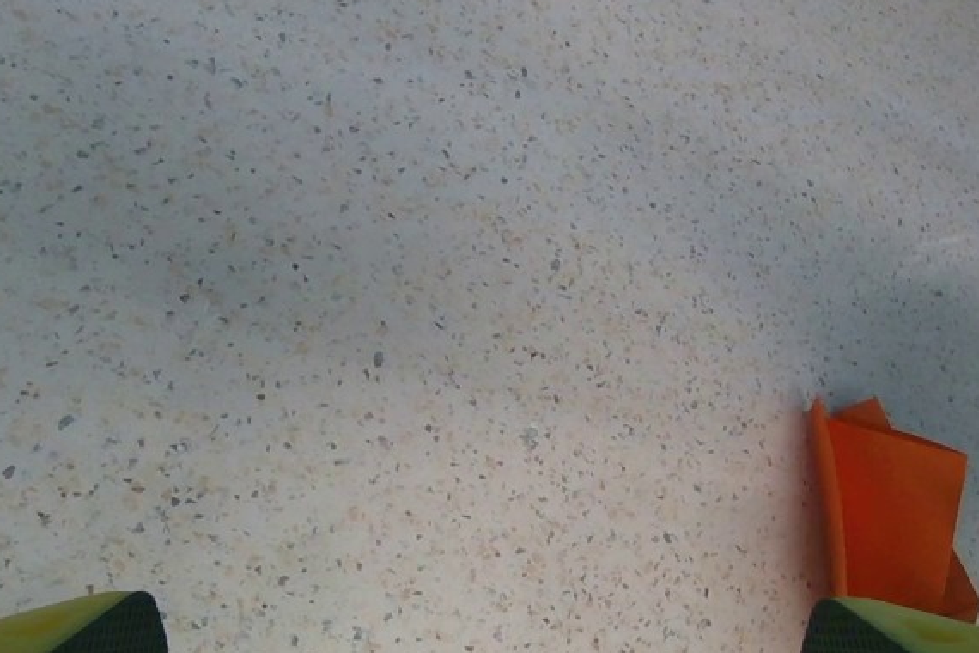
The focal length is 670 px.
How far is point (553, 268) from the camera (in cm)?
26.8
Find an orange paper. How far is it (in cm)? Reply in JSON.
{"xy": [890, 483], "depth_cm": 29.5}
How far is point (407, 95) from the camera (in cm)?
25.4
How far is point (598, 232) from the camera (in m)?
0.281
